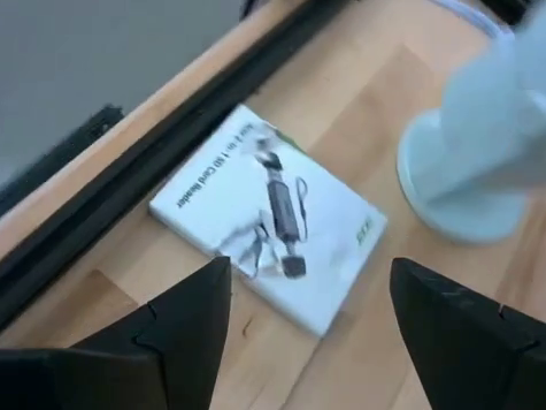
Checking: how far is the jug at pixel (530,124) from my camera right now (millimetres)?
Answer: approx. 158 mm
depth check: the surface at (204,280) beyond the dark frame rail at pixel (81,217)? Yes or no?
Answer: no
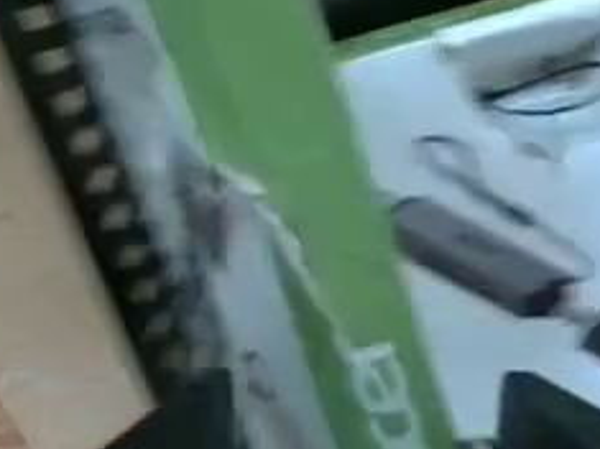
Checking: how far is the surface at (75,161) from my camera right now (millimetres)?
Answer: approx. 126 mm
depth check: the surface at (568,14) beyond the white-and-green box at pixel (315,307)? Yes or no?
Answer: yes
